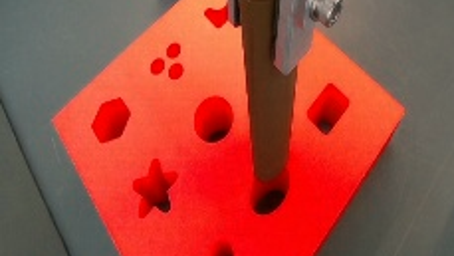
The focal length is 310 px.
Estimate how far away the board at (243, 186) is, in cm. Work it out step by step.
Physical span ≈ 22.9 cm
Edges: (110, 65), (315, 252)
Span in pixels = sqrt((315 - 110)^2 + (252 - 65)^2) = 277 px
Distance = focal length * physical span / span in pixels = 310 * 22.9 / 277 = 25.6 cm
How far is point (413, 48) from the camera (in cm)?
35.0
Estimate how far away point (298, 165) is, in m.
0.25
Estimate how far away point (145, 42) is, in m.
0.32
